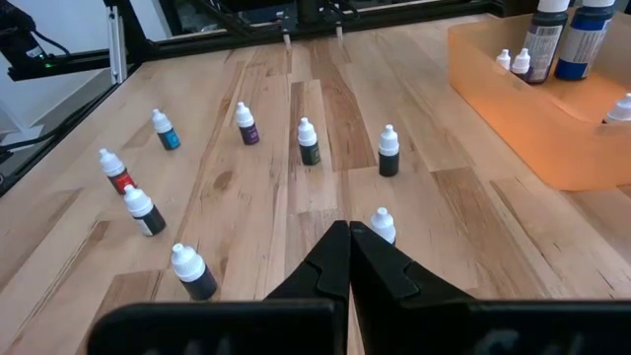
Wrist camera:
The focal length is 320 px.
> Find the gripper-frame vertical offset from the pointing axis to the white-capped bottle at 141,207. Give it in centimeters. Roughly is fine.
down by 6 cm
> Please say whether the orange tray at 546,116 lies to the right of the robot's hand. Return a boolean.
true
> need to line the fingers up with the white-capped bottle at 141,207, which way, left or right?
left
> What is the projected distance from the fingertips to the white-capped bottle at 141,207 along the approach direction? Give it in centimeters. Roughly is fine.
approx. 14 cm
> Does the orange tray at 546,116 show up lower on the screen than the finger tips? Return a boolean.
false
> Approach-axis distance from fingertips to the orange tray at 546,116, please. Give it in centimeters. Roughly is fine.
approx. 15 cm
